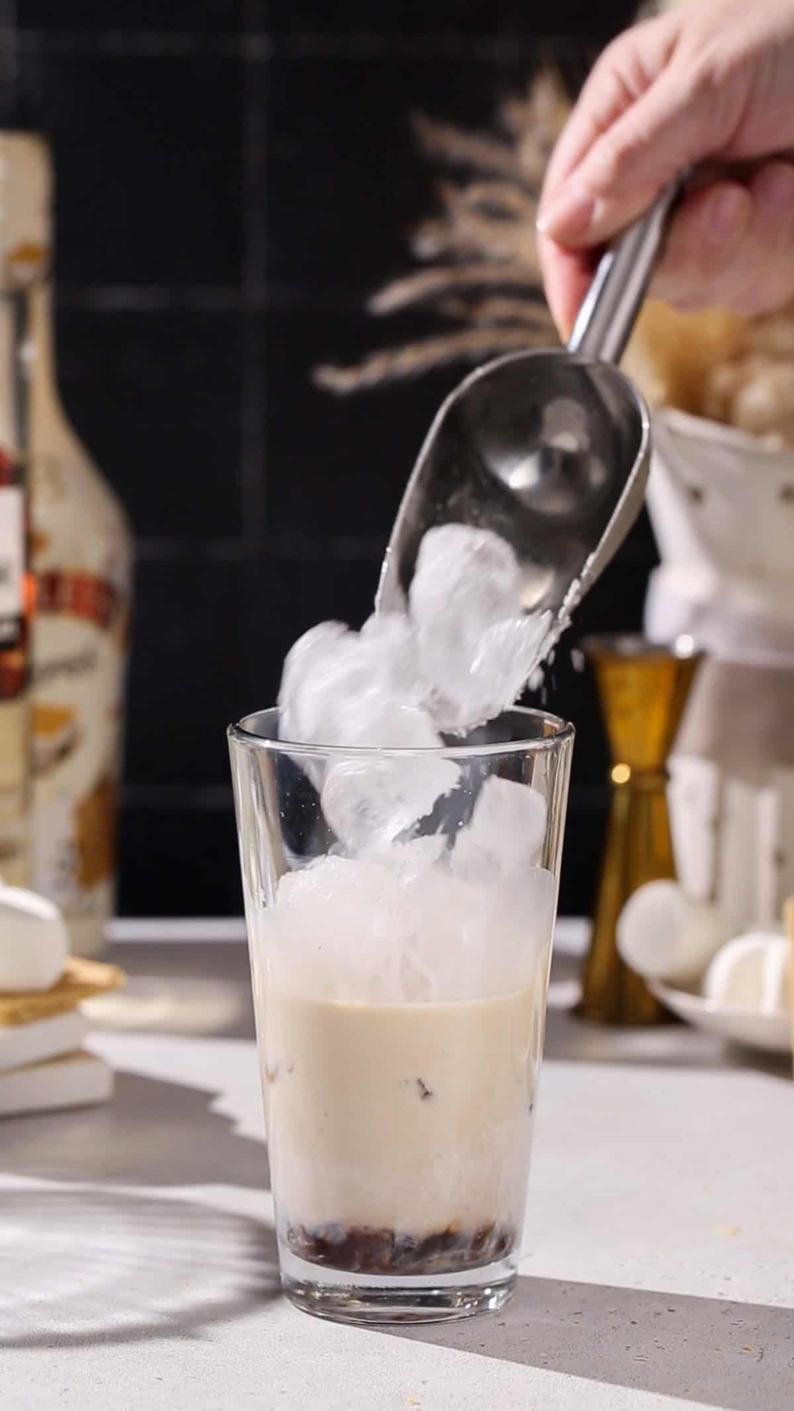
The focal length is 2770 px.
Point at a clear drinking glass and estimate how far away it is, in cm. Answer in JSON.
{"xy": [402, 1006], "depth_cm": 62.5}
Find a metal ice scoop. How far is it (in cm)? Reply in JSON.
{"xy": [542, 443], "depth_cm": 76.5}
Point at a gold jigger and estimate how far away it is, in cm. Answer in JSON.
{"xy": [634, 808], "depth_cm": 88.8}
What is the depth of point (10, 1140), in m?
0.764
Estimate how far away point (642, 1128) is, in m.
0.779
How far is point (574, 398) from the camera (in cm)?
76.4
